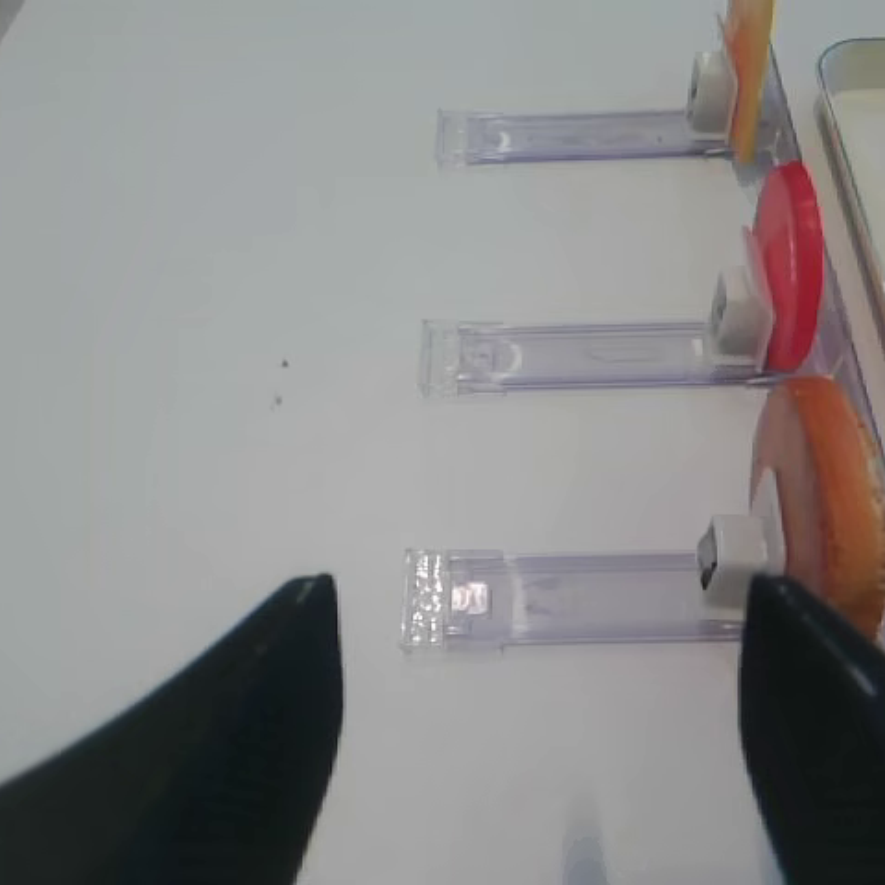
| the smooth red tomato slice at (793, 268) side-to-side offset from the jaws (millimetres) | right by 100 |
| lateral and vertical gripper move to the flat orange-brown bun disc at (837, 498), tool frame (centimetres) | right by 8.1, down by 4.2 |
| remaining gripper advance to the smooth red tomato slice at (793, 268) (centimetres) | 23.7 |
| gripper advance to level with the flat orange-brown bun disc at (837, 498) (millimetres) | 112 |
